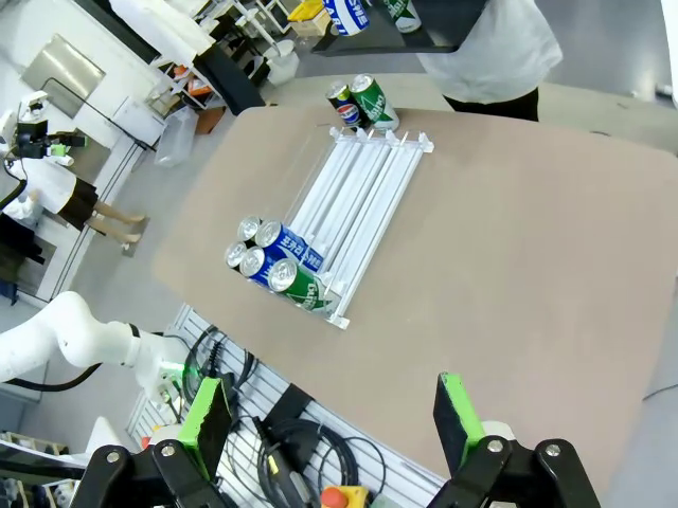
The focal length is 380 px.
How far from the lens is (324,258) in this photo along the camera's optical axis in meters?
0.712

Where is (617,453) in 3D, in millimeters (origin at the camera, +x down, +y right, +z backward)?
(239, 351, -355)

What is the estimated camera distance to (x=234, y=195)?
38.03 inches

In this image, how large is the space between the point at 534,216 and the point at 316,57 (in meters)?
2.828

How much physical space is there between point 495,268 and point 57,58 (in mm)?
4669

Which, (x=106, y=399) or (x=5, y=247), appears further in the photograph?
(x=5, y=247)

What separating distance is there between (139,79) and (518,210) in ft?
15.356

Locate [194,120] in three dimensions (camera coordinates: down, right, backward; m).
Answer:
(-1.390, -1.396, -3.363)

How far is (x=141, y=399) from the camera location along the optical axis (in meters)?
1.054

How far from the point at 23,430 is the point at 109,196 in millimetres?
3273

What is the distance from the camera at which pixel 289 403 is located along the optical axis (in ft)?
2.593

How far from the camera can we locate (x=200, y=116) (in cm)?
341.2

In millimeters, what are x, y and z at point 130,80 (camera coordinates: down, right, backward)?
(-2160, -2453, -3719)

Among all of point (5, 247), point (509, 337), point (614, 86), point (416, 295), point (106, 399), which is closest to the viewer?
point (509, 337)

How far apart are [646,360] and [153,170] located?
4.144m

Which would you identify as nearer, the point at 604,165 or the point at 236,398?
the point at 604,165

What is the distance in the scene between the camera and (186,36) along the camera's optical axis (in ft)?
6.291

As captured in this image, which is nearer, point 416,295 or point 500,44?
point 416,295

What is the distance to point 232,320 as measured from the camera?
2.579 ft

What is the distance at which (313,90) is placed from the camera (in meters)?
2.628

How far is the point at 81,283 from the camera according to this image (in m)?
3.665

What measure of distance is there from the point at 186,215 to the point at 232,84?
1719mm

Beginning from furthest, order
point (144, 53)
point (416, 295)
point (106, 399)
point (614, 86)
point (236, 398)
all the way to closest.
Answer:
point (144, 53), point (106, 399), point (614, 86), point (236, 398), point (416, 295)
